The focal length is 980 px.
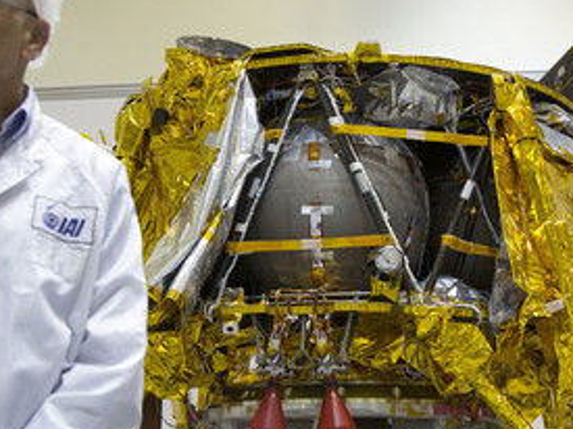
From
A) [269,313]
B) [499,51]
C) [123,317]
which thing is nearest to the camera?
[123,317]

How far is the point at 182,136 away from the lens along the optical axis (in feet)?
9.85

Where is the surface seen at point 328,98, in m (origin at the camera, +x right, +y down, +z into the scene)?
(0.13, -0.34, 2.91)

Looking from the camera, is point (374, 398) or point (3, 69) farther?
point (374, 398)

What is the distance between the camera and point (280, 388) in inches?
108

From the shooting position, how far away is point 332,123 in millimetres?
2857

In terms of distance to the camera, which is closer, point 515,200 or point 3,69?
point 3,69

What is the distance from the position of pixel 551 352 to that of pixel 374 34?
3.15 m

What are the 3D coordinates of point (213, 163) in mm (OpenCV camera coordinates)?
(-203, -143, 2834)

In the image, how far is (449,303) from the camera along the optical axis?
8.98 feet

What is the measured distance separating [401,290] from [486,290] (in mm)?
367

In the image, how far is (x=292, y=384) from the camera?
2799 millimetres

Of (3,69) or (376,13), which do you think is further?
(376,13)

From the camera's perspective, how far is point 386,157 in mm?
2882

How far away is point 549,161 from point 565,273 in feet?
1.25

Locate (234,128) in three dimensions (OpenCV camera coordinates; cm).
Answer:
(-15, -25, 287)

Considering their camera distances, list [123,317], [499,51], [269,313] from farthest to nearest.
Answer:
[499,51], [269,313], [123,317]

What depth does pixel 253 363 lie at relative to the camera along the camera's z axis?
277cm

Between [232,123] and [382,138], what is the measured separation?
44cm

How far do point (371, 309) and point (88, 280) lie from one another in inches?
43.5

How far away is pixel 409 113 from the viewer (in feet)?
9.56

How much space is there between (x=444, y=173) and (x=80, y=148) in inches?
60.2

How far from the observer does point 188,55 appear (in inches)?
121
